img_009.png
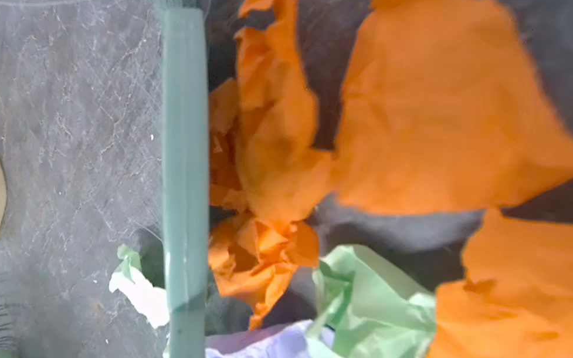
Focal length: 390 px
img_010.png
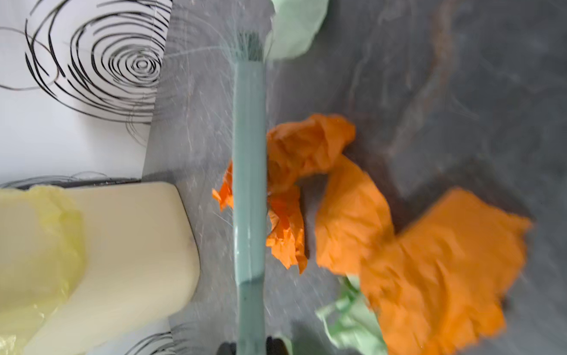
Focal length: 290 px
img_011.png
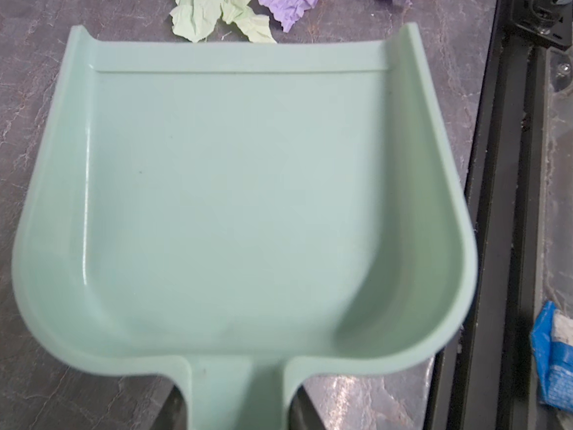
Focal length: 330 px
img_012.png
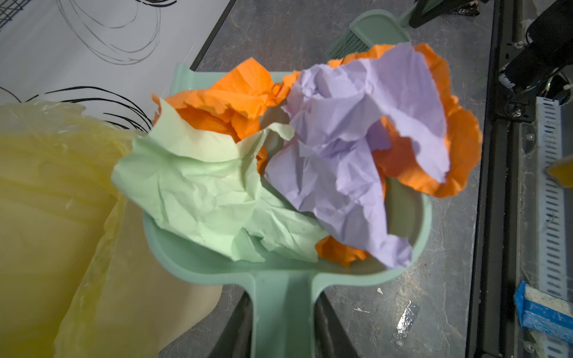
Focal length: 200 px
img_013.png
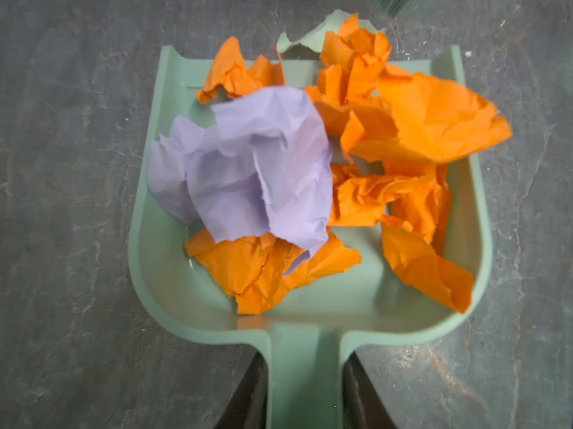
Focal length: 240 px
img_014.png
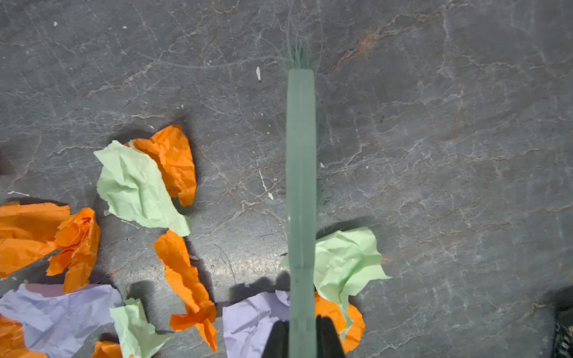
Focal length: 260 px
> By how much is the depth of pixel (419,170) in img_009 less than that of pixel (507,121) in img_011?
23.0 cm
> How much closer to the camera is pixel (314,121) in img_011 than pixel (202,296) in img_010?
28.8 cm
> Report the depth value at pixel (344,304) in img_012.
34.6 cm
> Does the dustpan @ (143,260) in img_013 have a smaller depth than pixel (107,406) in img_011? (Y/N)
Y
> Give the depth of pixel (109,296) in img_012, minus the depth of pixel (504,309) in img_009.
2.3 cm
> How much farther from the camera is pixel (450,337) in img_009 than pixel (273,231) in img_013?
3.8 cm
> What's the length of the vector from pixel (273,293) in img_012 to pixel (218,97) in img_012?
8.5 cm
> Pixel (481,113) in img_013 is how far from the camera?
7.6 cm
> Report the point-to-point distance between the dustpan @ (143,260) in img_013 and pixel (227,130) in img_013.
6.2 cm
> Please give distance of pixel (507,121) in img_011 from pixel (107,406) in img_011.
39.8 cm
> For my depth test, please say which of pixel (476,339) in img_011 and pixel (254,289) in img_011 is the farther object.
pixel (476,339) in img_011
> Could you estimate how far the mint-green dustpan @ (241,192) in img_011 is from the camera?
13.0 cm
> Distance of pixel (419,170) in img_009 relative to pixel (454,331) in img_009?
4.1 cm
